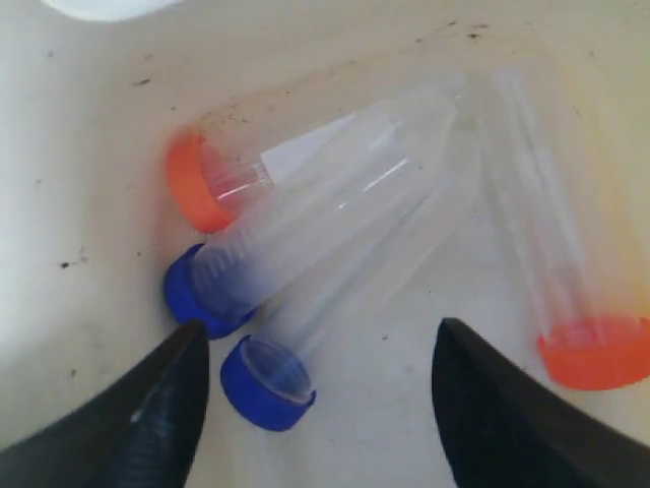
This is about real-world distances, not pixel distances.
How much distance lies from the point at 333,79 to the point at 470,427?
12.2 cm

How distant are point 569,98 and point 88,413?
0.16 m

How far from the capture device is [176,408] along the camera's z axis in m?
0.10

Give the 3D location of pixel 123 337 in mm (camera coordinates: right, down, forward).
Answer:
(-62, 35, 157)

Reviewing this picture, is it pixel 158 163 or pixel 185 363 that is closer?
pixel 185 363

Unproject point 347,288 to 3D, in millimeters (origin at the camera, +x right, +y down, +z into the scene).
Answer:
(9, 23, 184)

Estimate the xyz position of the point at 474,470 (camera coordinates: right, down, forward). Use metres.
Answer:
(0.028, 0.045, 0.094)

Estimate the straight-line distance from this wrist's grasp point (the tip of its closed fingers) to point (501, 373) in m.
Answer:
0.04

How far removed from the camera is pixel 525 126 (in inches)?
6.62

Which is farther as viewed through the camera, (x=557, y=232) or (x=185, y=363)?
(x=557, y=232)

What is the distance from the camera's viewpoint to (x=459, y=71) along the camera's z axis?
17.0cm

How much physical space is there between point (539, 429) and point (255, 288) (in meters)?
0.12

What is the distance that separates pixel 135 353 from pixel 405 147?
0.367 feet

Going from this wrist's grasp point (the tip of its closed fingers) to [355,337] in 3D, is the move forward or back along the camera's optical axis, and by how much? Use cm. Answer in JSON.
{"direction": "forward", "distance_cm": 6.5}

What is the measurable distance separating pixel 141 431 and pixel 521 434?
5.8 cm

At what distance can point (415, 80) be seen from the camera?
0.564ft

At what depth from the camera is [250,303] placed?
0.607 ft

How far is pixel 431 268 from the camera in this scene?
0.18 metres

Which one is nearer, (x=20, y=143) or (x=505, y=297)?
(x=20, y=143)

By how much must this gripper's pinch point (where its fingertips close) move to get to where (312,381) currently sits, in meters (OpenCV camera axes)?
(-0.003, 0.027, 0.070)

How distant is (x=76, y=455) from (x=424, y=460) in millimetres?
149

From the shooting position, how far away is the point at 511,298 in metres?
0.17

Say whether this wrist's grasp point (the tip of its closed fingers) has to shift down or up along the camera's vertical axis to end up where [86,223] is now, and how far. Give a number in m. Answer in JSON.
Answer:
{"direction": "up", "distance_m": 0.032}

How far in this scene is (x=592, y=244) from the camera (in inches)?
6.64

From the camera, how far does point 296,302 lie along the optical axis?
18.8 cm
